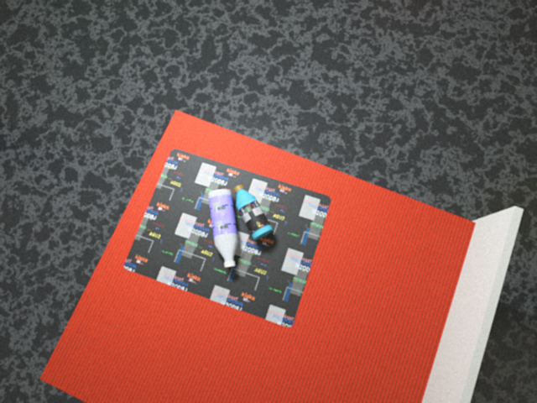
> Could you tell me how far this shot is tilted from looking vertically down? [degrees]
13 deg.
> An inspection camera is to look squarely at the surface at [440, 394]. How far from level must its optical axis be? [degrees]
0 deg.
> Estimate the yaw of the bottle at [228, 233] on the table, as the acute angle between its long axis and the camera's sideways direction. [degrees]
80 deg.
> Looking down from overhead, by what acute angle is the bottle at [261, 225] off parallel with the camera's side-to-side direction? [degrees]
62 deg.
